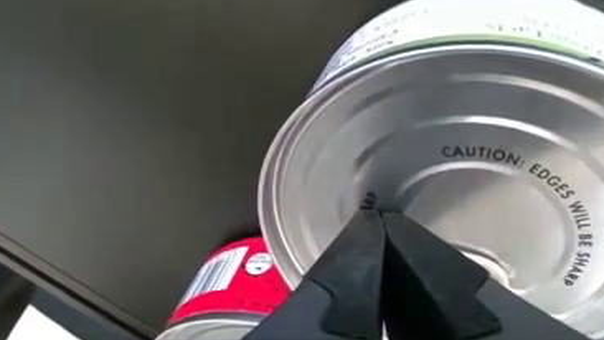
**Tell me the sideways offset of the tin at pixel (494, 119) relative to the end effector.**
right: 2 centimetres

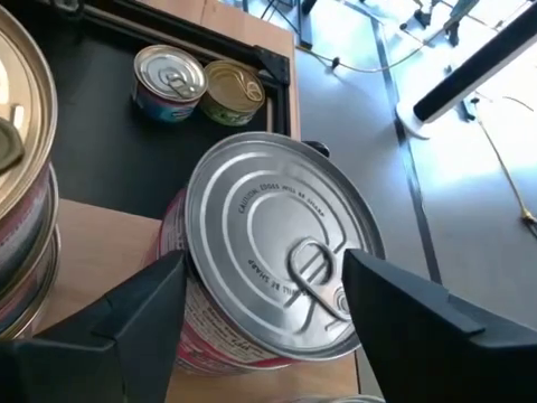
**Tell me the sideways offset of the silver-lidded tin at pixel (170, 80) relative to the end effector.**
left: 9 centimetres

